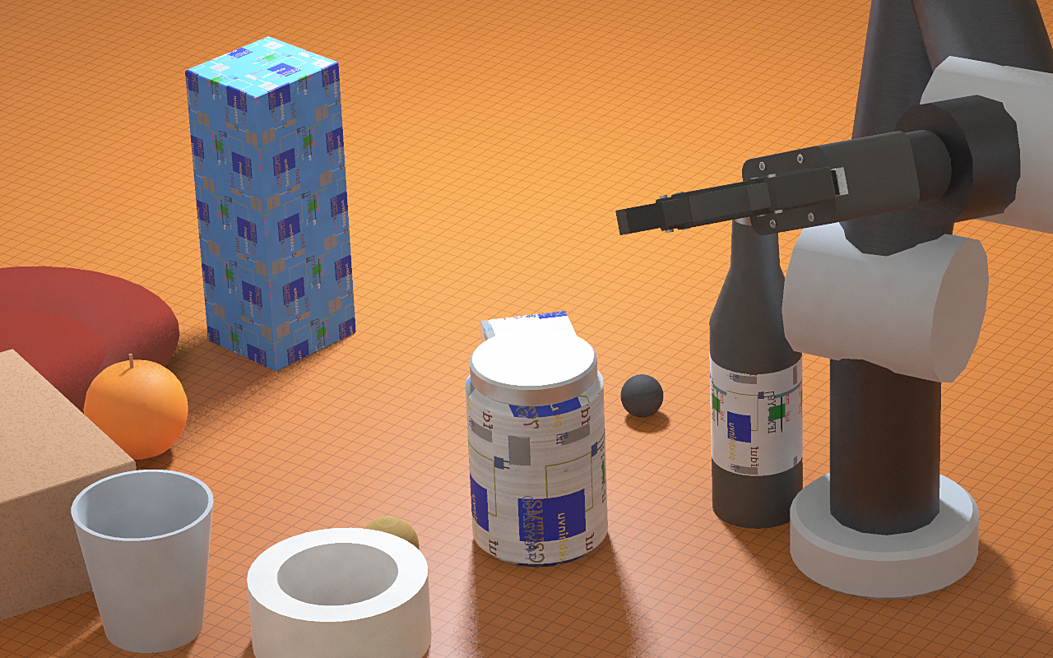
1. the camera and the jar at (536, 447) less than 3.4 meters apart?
Yes
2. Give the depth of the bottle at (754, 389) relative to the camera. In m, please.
2.41 meters
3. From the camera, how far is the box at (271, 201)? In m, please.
2.63 meters
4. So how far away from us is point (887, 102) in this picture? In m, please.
2.29 meters
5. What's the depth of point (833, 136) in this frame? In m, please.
3.00 meters
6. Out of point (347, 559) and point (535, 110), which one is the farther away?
Point (535, 110)
